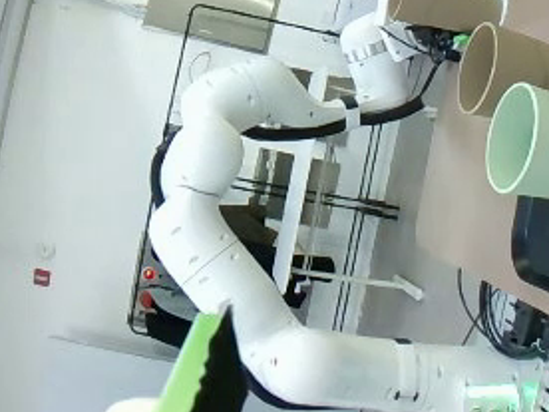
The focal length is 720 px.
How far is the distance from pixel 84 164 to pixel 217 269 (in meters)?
3.51

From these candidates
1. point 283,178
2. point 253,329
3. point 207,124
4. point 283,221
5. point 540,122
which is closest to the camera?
point 540,122

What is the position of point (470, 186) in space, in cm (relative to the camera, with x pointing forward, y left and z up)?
(101.0, -28.2, 2.6)

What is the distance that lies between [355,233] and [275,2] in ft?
4.98

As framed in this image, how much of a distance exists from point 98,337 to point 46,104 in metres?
1.47

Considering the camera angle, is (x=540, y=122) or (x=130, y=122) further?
(x=130, y=122)

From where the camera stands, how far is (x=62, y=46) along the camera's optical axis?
4295mm

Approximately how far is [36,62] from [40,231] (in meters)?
1.04

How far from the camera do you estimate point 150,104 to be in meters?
4.36

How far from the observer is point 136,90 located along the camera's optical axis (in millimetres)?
4347

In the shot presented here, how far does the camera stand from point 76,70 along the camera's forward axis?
14.143 feet

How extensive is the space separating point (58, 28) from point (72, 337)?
191.3 cm

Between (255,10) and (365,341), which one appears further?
(255,10)

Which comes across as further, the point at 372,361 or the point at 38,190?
the point at 38,190

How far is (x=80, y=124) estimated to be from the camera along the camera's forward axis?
14.201 ft

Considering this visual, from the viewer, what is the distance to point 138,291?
4308 millimetres

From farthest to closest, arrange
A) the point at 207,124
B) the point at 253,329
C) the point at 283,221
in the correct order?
the point at 283,221 > the point at 207,124 > the point at 253,329

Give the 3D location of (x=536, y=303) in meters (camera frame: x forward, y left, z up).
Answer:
(0.751, -0.284, -0.113)

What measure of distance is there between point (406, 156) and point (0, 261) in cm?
260.3

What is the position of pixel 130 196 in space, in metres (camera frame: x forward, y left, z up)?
(4.379, 0.892, 0.048)

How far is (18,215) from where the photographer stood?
14.195ft

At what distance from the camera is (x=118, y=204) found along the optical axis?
4.38 m

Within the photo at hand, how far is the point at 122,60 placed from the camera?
432.9 centimetres
